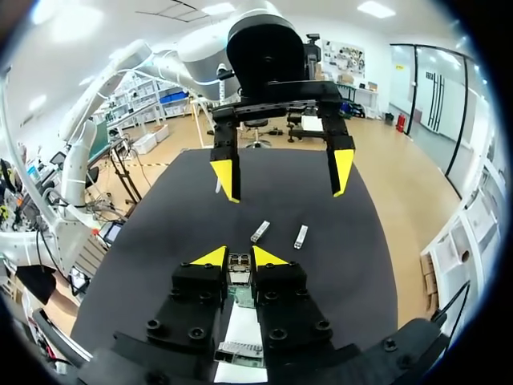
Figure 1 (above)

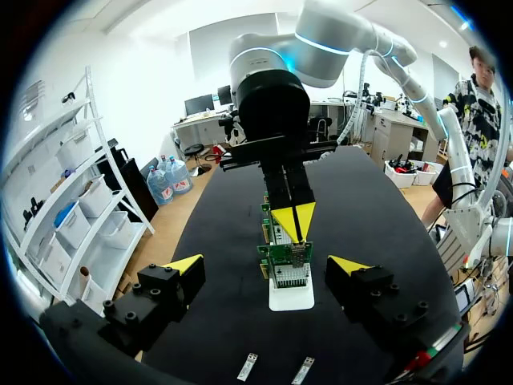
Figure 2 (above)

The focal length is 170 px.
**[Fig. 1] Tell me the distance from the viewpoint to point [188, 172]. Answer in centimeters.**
About 54.9cm from the camera.

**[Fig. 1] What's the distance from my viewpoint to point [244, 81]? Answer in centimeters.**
14.4cm from the camera.

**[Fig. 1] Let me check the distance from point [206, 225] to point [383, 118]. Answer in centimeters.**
492.7cm

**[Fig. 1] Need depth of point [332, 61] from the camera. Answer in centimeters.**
About 268.9cm from the camera.

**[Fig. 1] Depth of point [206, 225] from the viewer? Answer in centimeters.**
Depth: 37.6cm.

